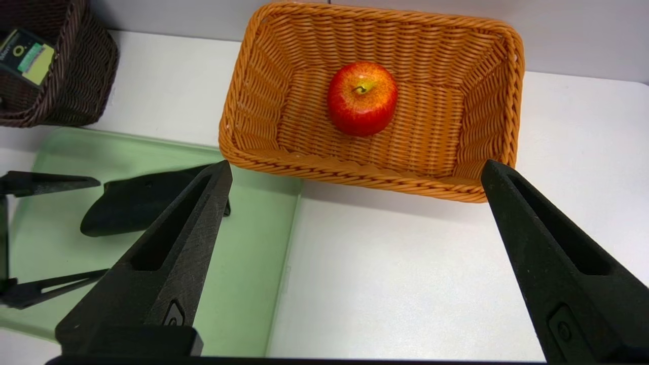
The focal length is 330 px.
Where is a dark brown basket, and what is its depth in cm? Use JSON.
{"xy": [68, 103], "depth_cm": 40.5}
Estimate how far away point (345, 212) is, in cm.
40.2
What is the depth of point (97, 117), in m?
0.462
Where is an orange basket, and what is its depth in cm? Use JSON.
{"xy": [449, 55], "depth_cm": 37.1}
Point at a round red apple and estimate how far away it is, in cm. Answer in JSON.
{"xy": [361, 95], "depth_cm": 34.3}
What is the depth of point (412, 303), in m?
0.370
